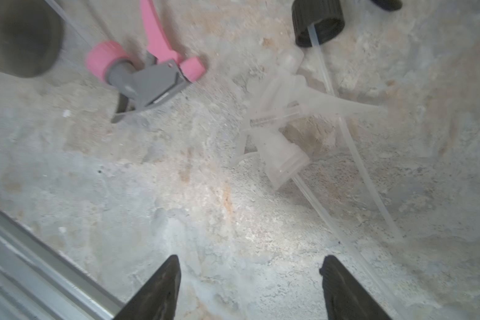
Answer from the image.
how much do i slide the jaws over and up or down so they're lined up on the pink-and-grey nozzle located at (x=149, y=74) Left by 8.3 centimeters, then up by 6.2 centimeters
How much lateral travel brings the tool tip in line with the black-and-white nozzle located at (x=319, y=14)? Right by 4.1 centimeters
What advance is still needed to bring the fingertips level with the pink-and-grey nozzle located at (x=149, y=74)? 10.9 centimeters
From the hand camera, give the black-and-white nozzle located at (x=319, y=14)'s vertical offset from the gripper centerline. Up by 9.9 centimeters
